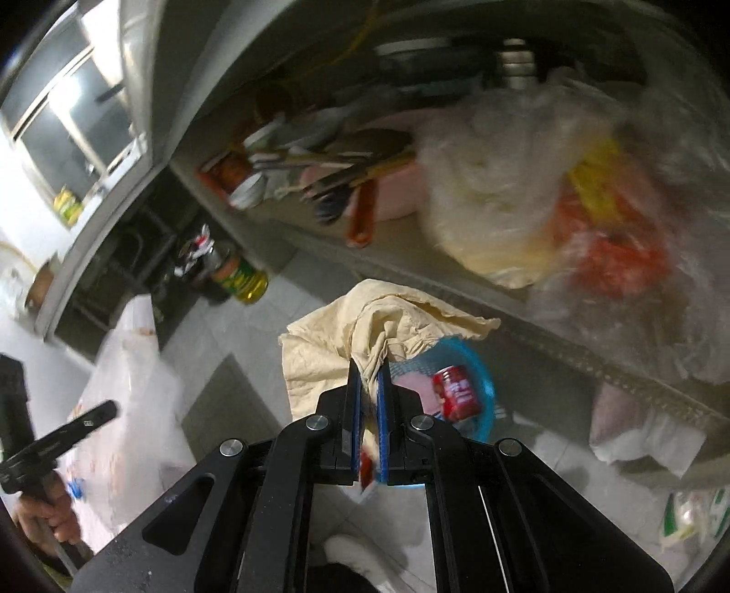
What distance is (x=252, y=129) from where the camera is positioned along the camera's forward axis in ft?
2.66

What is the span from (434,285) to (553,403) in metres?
0.41

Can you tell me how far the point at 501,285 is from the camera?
272 millimetres

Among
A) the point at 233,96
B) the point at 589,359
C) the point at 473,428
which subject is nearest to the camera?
the point at 589,359

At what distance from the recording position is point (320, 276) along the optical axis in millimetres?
1000

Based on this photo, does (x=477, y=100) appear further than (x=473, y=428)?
No

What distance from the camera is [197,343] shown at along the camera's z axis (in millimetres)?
1141

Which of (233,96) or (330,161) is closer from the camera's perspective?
(330,161)

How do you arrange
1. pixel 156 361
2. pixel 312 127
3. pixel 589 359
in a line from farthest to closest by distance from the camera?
1. pixel 312 127
2. pixel 156 361
3. pixel 589 359

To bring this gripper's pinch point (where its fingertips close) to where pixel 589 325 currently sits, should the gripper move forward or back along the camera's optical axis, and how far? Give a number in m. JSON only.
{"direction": "forward", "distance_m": 0.039}

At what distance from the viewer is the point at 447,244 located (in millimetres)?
295

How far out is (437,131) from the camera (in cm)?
22.6

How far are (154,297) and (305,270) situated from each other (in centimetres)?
95.3

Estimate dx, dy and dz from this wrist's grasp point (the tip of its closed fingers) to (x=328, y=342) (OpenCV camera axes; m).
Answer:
(-0.022, -0.016, 0.002)

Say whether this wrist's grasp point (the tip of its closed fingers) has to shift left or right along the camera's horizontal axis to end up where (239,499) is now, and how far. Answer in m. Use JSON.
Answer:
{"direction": "left", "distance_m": 0.033}

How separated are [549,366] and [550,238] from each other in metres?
0.44

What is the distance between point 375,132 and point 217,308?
3.835ft

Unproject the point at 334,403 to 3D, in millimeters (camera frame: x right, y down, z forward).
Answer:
(-13, 35, 89)

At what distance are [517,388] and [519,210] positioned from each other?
45.4cm

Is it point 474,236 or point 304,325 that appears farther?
point 474,236

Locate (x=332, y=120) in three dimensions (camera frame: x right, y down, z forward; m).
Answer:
(-0.087, -0.381, 0.503)

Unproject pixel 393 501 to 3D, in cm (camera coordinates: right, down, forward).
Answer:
(4.2, 43.2, 48.8)

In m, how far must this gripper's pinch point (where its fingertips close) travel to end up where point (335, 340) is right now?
0.03

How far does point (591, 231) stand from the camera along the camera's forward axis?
0.538 ft

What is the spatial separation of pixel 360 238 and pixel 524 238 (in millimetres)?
145

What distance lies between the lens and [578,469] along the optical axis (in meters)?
0.36

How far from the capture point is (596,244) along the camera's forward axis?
0.516 feet
